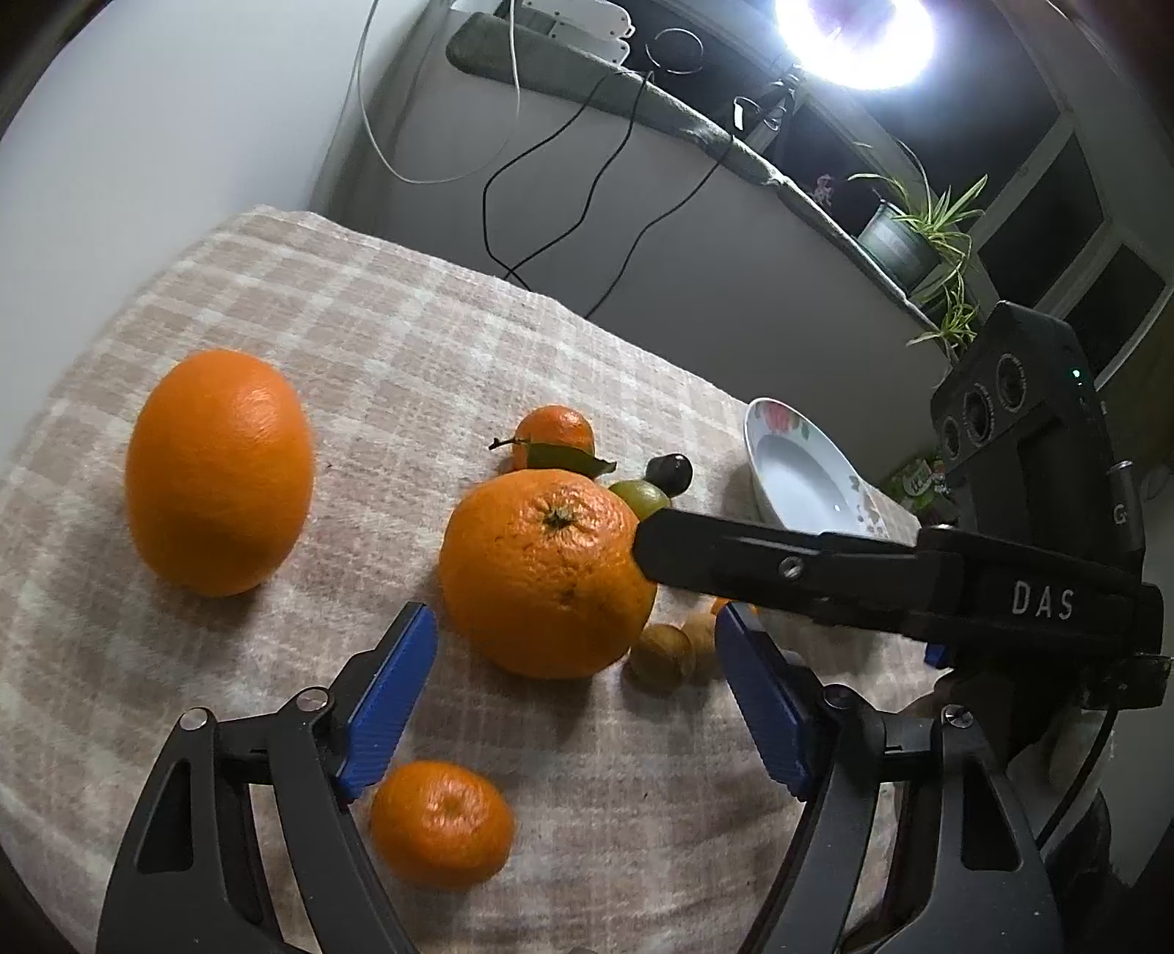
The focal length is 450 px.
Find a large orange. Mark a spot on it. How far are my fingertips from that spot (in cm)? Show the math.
Where the fingertips would meet: at (577, 605), depth ≈ 13.1 cm
Large orange: at (544, 584), depth ≈ 12.5 cm
Ahead = object depth - fingertip depth = 12.5 - 13.1 = -0.6 cm
Right of the fingertips ≈ -0.9 cm
Down from the fingertips ≈ -0.8 cm
Distance = sqrt(ahead^2 + right^2 + down^2) = sqrt((-0.6)^2 + (-0.9)^2 + (-0.8)^2) = 1.3 cm
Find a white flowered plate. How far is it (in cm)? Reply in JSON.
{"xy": [808, 488], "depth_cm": 34.0}
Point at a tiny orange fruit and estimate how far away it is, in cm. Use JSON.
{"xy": [442, 826], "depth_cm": 8.6}
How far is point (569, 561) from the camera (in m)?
0.128
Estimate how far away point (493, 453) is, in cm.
20.9
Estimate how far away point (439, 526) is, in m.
0.172
